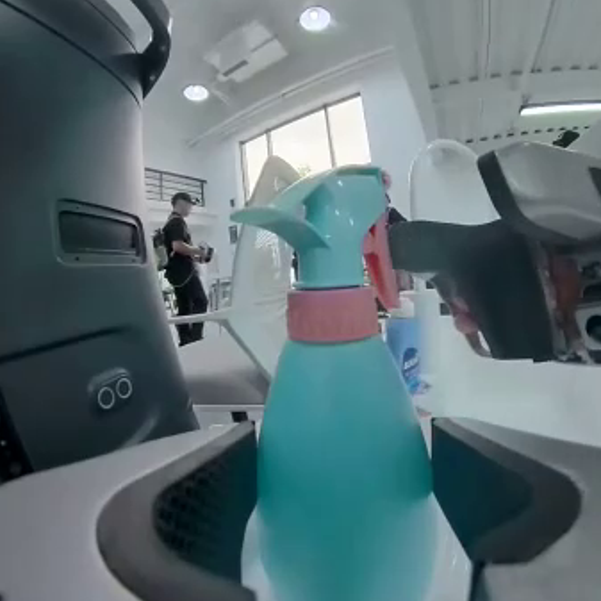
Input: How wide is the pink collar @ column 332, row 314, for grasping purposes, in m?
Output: 0.019 meters.
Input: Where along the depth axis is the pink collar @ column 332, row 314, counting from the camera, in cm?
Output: 9.7 centimeters.
